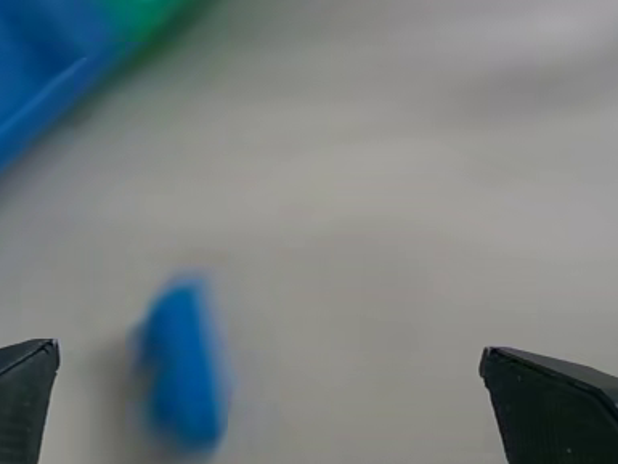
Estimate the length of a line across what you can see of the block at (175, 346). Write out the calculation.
Physical size ≈ 3.7 cm
Endpoints: (167, 288), (192, 452)
Apparent size = √((192 − 167)² + (452 − 288)²) = 166 px
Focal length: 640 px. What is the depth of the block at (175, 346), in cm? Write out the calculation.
Depth = focal length × physical size ÷ apparent size = 640 × 3.7 ÷ 166 = 14.3 cm
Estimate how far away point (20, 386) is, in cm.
8.3
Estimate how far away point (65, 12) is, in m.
0.150
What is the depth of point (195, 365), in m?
0.132
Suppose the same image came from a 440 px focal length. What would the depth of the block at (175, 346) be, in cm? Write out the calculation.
Depth = focal length × physical size ÷ apparent size = 440 × 3.7 ÷ 166 = 9.8 cm
